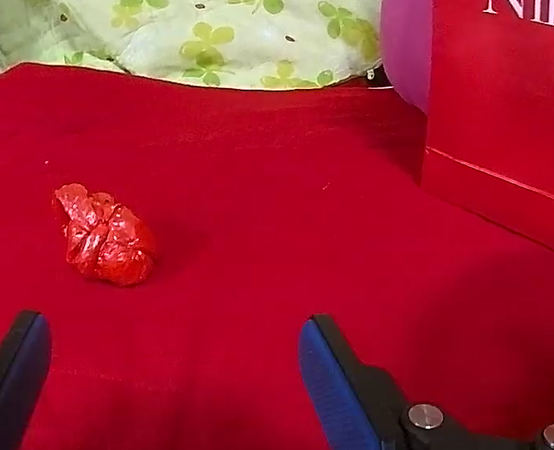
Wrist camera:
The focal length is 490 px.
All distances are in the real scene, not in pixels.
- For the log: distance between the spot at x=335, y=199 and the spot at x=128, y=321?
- approximately 20.6 cm
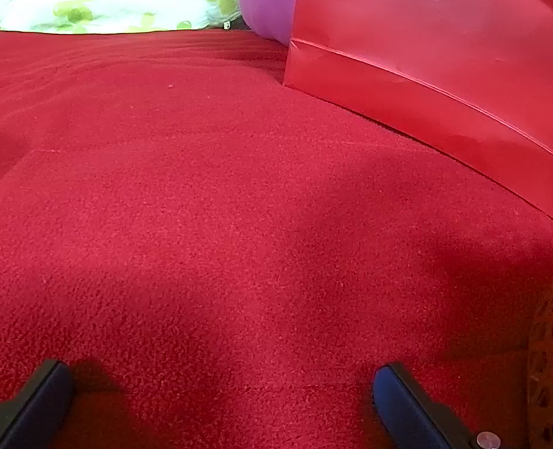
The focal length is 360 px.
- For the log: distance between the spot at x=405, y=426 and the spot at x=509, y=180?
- approximately 19.2 cm
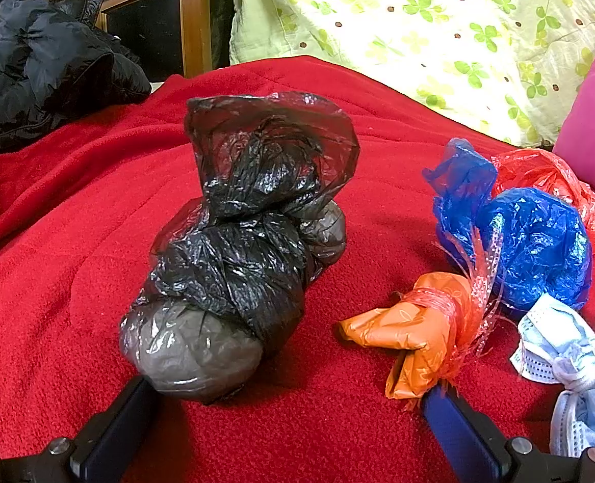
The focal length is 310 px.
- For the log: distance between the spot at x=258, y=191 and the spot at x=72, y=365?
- approximately 10.6 cm
